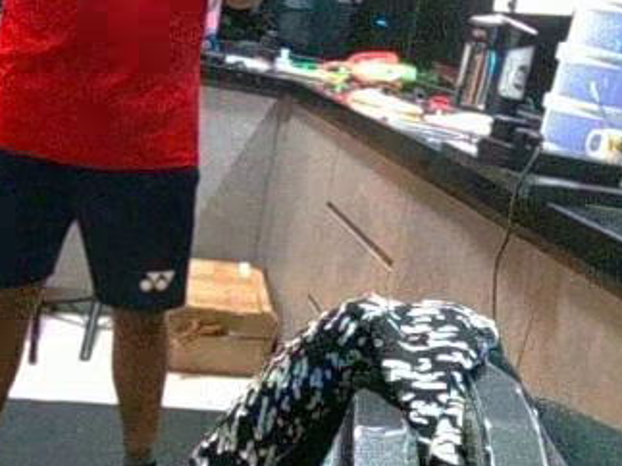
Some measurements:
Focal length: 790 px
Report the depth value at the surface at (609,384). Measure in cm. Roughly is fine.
83 cm

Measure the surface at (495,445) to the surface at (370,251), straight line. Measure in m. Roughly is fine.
1.36 m

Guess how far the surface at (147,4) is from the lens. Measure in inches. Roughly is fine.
43 in

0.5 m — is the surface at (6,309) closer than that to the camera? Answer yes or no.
No

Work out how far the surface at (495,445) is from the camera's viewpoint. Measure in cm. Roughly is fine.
8 cm

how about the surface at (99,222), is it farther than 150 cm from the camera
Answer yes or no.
No

